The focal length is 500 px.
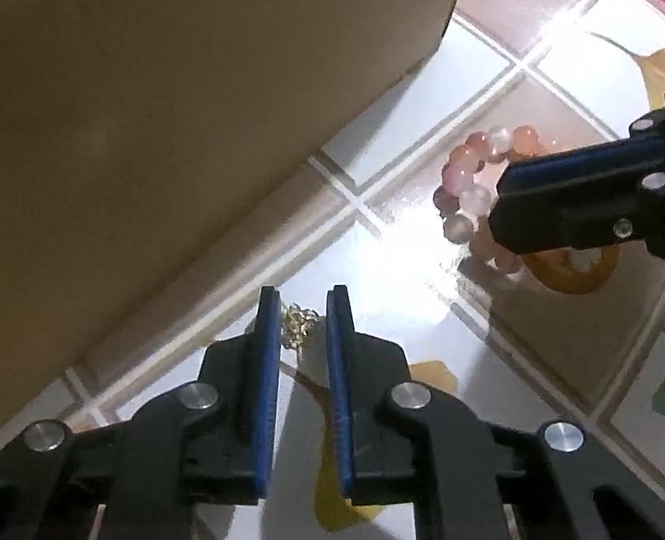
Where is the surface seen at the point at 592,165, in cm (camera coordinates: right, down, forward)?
(6.9, -2.5, 11.6)

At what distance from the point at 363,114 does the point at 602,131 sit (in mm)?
98

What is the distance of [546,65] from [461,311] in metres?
0.12

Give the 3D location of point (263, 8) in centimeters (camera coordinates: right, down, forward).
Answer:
(-1.2, -4.7, 8.0)

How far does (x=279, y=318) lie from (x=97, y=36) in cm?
7.2

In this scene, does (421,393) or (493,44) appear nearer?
(421,393)

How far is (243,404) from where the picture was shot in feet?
0.28

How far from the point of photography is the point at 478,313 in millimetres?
140

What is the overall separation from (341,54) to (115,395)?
109 millimetres

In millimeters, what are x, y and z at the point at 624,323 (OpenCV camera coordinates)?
(94, 21, 142)

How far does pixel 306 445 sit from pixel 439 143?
4.16 inches

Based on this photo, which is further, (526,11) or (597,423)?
(526,11)

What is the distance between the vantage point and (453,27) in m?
0.18

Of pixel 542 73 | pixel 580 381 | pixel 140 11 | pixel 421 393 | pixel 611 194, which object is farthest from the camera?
pixel 542 73

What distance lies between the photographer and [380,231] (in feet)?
0.48

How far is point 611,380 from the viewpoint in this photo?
0.440 ft

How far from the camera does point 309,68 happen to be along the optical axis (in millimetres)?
111

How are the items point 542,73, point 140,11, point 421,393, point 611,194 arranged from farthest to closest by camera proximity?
point 542,73 > point 611,194 > point 421,393 > point 140,11

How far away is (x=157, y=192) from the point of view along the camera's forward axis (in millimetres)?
97

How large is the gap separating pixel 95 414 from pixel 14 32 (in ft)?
0.34

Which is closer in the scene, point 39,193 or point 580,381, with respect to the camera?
point 39,193

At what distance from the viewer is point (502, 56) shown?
0.592ft

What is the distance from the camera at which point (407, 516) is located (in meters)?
0.12
